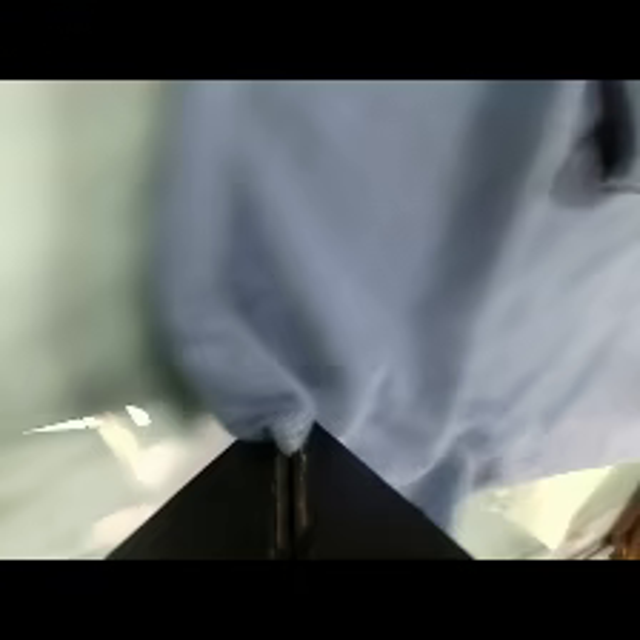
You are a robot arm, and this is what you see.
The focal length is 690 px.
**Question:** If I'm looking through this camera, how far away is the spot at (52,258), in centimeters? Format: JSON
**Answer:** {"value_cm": 11.6}

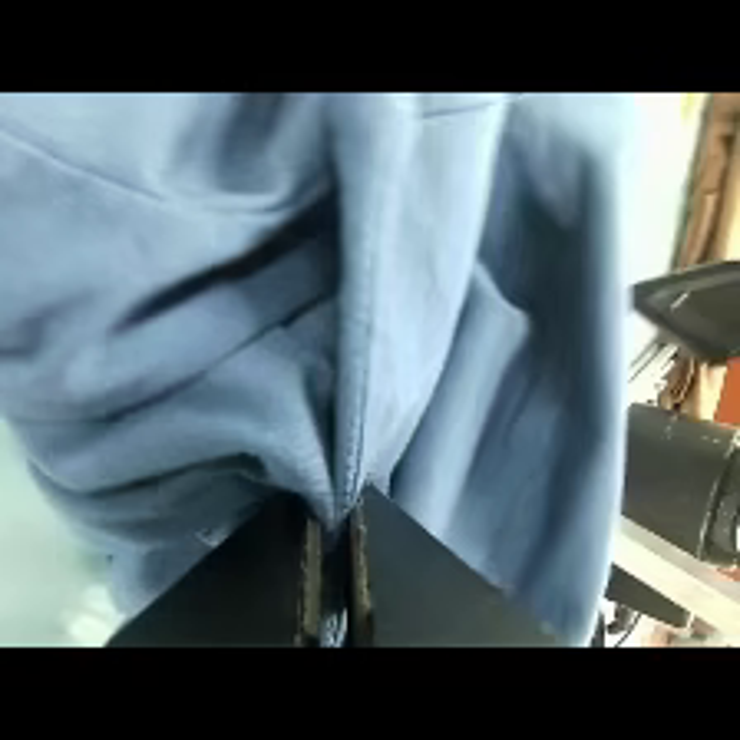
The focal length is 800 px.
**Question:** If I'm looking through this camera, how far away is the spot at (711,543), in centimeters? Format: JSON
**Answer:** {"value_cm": 46.4}

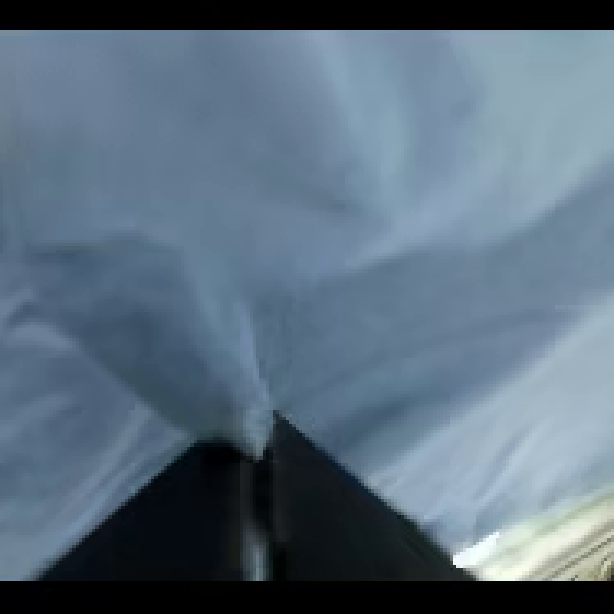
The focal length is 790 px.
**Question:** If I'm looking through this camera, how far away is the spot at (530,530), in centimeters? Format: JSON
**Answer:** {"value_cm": 55.2}

